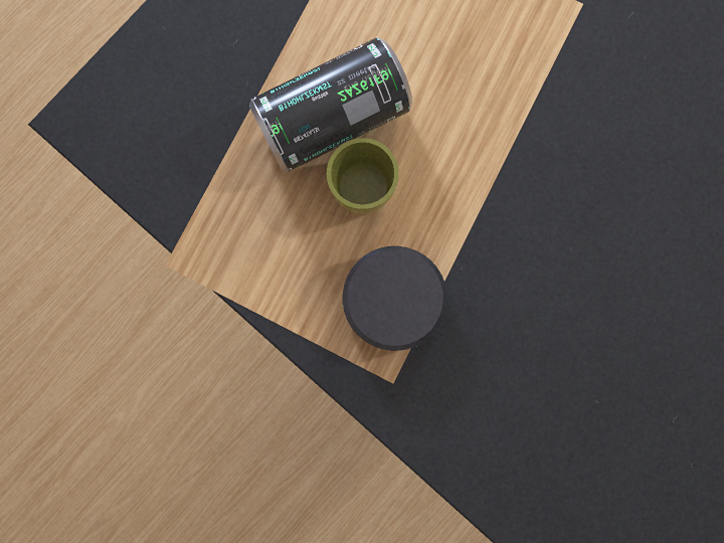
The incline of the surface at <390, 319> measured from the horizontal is 0°.
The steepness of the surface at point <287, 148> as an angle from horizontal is 46°.
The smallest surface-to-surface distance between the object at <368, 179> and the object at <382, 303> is 3 centimeters.
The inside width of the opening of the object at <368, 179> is 5 centimeters.
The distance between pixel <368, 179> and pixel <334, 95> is 9 centimeters.
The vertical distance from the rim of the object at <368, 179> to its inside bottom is 4 centimeters.
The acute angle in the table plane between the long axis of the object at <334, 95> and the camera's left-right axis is 27°.
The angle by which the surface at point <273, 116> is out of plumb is 87°.
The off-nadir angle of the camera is 6°.
